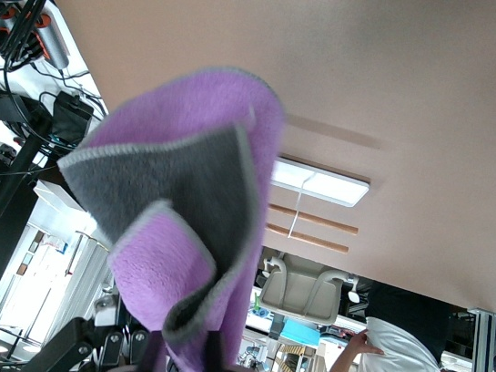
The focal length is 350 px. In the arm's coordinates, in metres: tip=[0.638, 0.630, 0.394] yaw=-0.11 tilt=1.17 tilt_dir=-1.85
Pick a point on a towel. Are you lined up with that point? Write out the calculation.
Towel: at (188, 182)
Going straight down, the gripper lands at: (216, 264)
Error right in the image ~ -0.025 m
Error up in the image ~ 0.017 m
Image right, in the arm's axes = (cos(yaw), sin(yaw)) = (cos(-0.11), sin(-0.11)) = (0.994, -0.110)
Image up, in the arm's axes = (-sin(yaw), cos(yaw)) = (0.110, 0.994)
Move = error right * image right + error up * image up = -0.025 * (0.994, -0.110) + 0.017 * (0.110, 0.994) = (-0.023, 0.020) m
Goal = tip + move = (0.638, 0.630) + (-0.023, 0.020) = (0.615, 0.650) m
Length of the move = sqrt((-0.023)**2 + 0.020**2) = 0.030 m
Lined up (within 0.02 m)? 0.030 >= 0.02, so no
